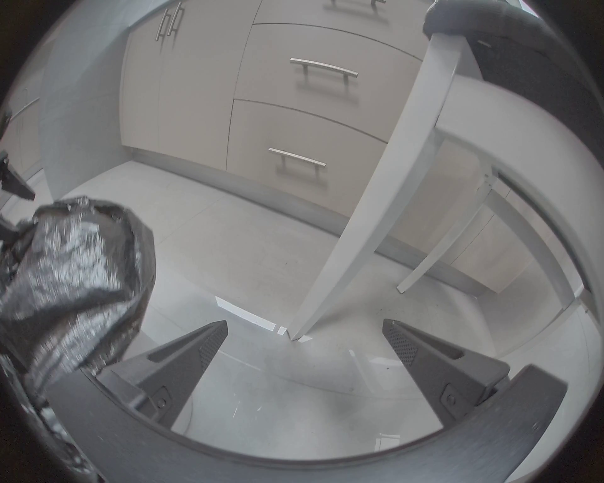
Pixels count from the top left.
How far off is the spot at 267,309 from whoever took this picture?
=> Approx. 31.7 centimetres.
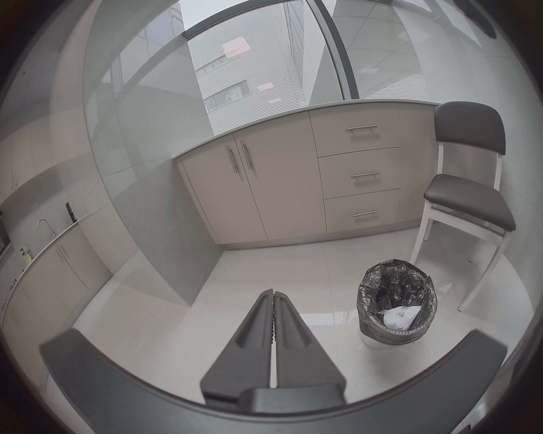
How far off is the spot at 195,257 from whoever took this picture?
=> Approx. 83.7 centimetres.
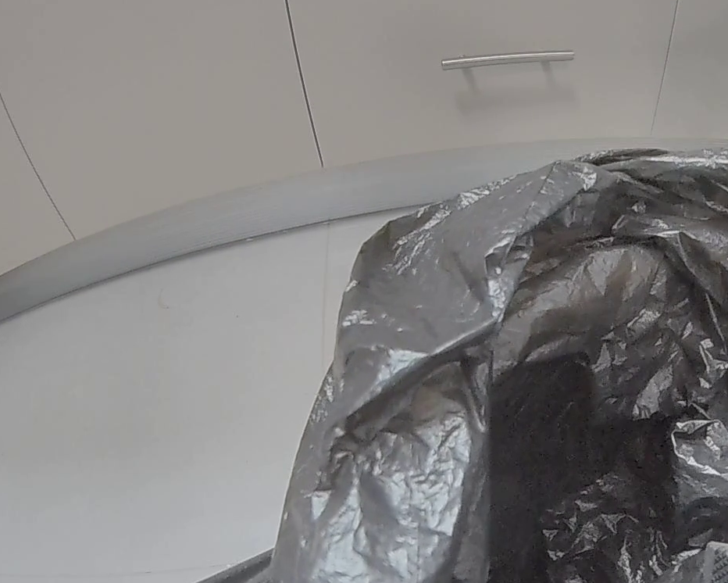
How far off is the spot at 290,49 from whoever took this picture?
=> Approx. 42.7 centimetres.
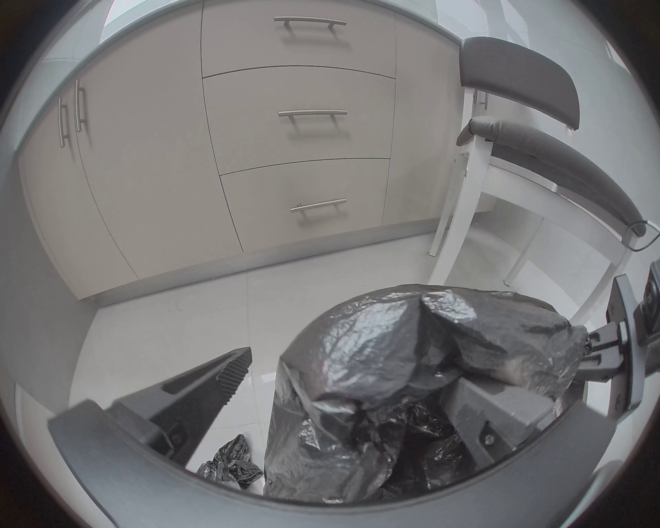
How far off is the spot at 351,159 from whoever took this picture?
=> Approx. 42.2 centimetres.
